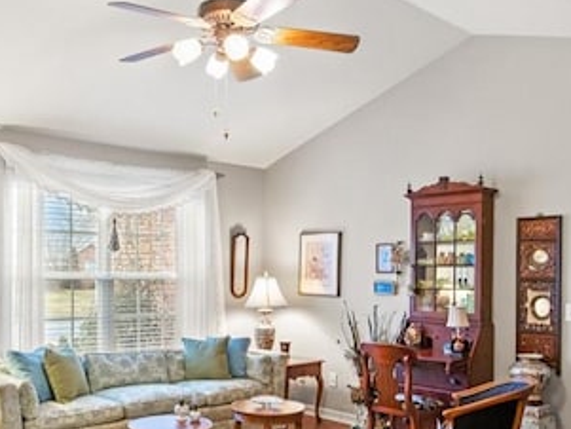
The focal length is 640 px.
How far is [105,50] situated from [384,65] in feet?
7.81

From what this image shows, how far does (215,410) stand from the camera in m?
4.98

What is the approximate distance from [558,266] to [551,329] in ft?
1.51

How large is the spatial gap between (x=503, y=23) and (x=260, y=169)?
2.93 m

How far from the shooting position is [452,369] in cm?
503

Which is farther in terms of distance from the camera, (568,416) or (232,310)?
(232,310)

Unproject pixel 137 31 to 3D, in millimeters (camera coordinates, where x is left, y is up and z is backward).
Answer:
(988, 1195, -4227)

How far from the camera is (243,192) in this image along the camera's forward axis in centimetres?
684

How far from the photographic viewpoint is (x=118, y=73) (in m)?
4.67

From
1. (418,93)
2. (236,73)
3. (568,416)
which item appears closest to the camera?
(236,73)

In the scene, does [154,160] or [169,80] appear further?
[154,160]

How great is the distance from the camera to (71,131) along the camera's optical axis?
5.30 metres

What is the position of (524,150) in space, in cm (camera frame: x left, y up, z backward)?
(-178, 46, -519)

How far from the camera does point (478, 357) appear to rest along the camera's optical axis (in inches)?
200

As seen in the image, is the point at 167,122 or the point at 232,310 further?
the point at 232,310

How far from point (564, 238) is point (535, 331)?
710 mm

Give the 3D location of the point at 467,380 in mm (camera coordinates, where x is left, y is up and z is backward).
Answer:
(-1369, -1281, -4982)

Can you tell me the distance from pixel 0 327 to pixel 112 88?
2051mm

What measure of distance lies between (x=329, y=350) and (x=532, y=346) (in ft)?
6.52

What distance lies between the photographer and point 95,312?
18.1 feet

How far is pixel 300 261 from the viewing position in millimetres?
6621

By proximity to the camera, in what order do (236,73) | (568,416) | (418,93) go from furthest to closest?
(418,93)
(568,416)
(236,73)

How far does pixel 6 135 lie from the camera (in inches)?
195
